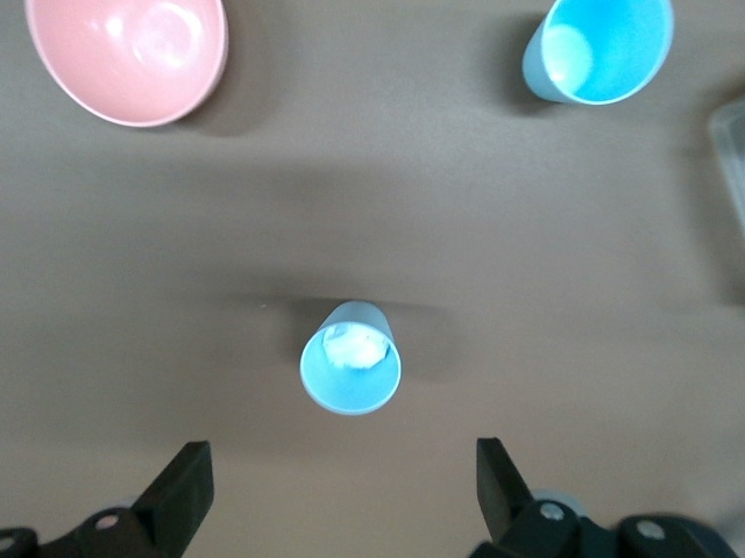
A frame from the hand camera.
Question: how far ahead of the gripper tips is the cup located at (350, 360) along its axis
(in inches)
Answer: 9.4

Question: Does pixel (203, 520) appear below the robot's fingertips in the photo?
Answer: yes

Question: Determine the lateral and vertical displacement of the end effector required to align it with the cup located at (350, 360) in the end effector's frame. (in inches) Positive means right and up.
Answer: (-0.3, -1.6)

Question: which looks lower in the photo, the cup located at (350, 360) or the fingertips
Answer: the fingertips

